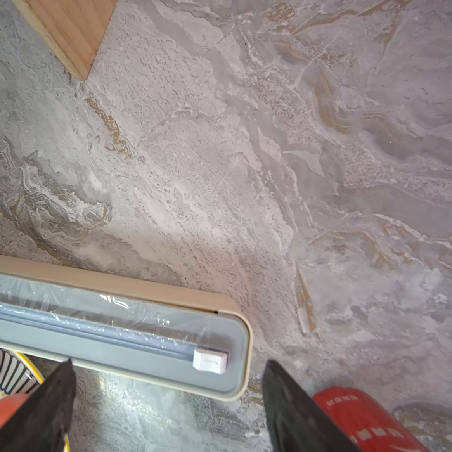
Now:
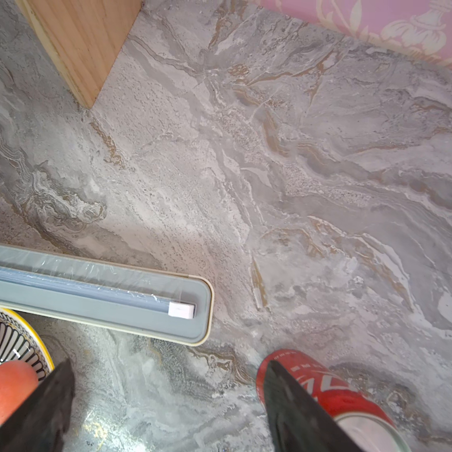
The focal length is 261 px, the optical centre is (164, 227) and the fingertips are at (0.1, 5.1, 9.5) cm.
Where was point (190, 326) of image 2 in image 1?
[223, 379]
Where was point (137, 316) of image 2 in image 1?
[154, 363]
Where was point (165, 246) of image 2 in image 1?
[186, 255]
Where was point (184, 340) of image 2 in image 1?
[216, 394]
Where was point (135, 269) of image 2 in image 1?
[149, 300]
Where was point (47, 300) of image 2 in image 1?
[43, 340]
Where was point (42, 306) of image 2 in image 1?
[38, 346]
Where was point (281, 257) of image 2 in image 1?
[336, 269]
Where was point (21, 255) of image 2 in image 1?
[10, 283]
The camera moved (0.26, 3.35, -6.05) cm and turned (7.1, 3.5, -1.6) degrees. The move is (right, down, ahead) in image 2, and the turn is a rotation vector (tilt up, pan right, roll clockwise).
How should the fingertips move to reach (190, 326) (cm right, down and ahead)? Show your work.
In image 1: (223, 379)
Lens distortion: small
With the camera's turn undone = (223, 379) rotated by (-7.1, -3.5, 1.6) degrees = (206, 425)
Parallax in y = 425 − 326 = 99 px
Pixels from centre = 425 − 227 = 198 px
Depth = (focal length × move down − pixels from centre × move ahead) ÷ parallax = (261 × 3.35 − 198 × (-6.05)) ÷ 99 = (874.35 − (-1197.9)) ÷ 99 = 2072.25 ÷ 99 = 20.9 cm
Right of the camera ≈ 2.1 cm
Down from the camera ≈ 7.4 cm
From the fingertips = (right, down, depth) − fingertips = (2.1, 7.4, 20.9) − (0.1, 5.1, 9.5) = (2.0, 2.3, 11.4) cm
If I closed now, would that point be between the fingertips? no
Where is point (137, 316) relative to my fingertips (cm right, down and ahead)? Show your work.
In image 1: (154, 363)
Lens distortion: small
With the camera's turn undone = (154, 363) rotated by (-7.1, -3.5, 1.6) degrees = (132, 407)
Parallax in y = 407 − 316 = 91 px
Pixels from centre = 407 − 227 = 180 px
Depth = (focal length × move down − pixels from centre × move ahead) ÷ parallax = (261 × 3.35 − 180 × (-6.05)) ÷ 91 = (874.35 − (-1089)) ÷ 91 = 1963.35 ÷ 91 = 21.6 cm
Right of the camera ≈ -2.3 cm
Down from the camera ≈ 6.8 cm
From the fingertips = (right, down, depth) − fingertips = (-2.3, 6.8, 21.6) − (0.1, 5.1, 9.5) = (-2.4, 1.7, 12.1) cm
If I closed now, would that point be between the fingertips? no
